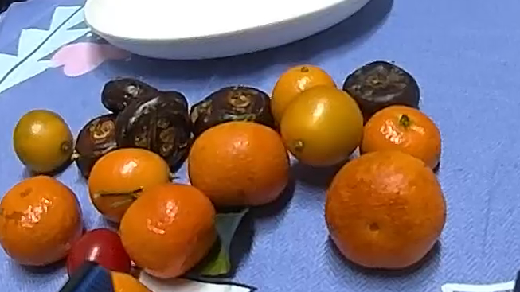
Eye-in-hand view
Input: Switching sharp focus from the yellow-green fruit at (44, 140) to the large orange at (385, 205), should the focus distance move farther or nearer?
Output: nearer
Input: Suppose someone rolled the red cherry tomato at (102, 244) directly at the large orange at (385, 205). Would it head toward the left or right of the photo?
Output: right
Input: To decrease the gap between the large orange at (385, 205) and the red cherry tomato at (102, 244) by moving only the large orange at (385, 205), do I sweep it right or left in the image?
Output: left
Input: Suppose a cable pulls the large orange at (385, 205) and the yellow-green fruit at (44, 140) toward the lens at the same speed. Does the yellow-green fruit at (44, 140) arrive first?
Output: no
Input: If the robot was trying to centre the yellow-green fruit at (44, 140), did its aim overshoot to the left?
Output: no
